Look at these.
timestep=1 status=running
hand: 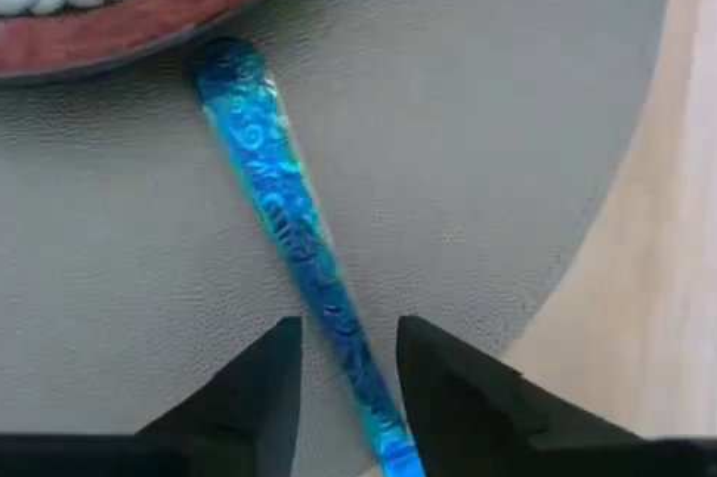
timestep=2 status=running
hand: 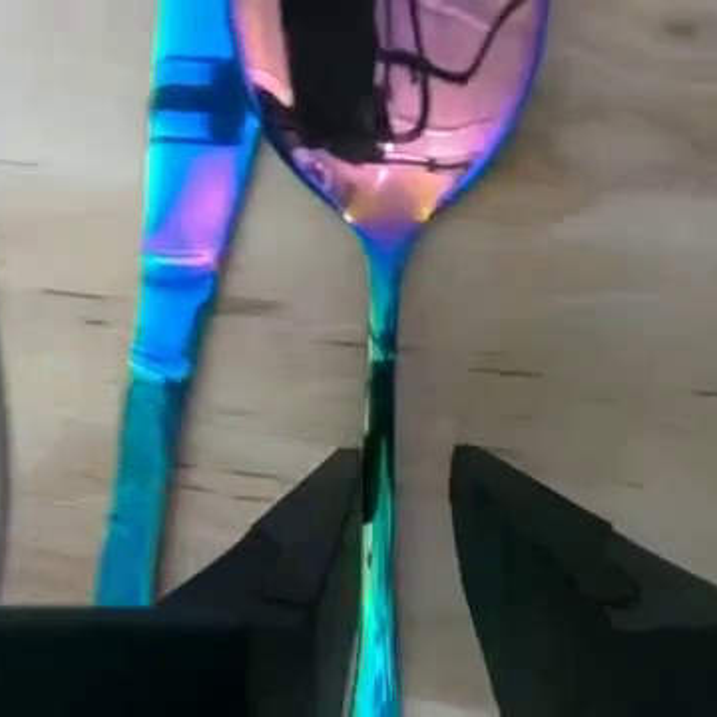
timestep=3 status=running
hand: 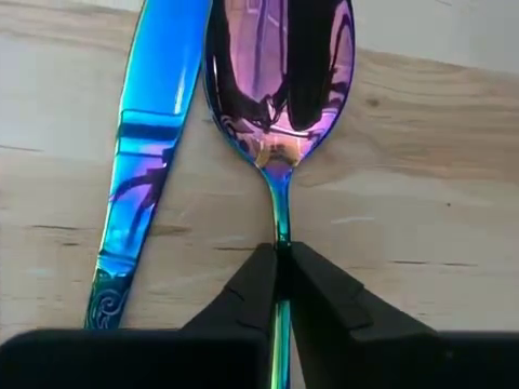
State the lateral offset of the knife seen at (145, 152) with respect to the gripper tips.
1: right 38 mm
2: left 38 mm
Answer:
2
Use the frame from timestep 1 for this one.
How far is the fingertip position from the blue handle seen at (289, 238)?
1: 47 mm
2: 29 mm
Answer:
2
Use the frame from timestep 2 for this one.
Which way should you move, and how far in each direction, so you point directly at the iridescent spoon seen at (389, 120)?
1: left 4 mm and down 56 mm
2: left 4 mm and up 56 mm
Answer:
2
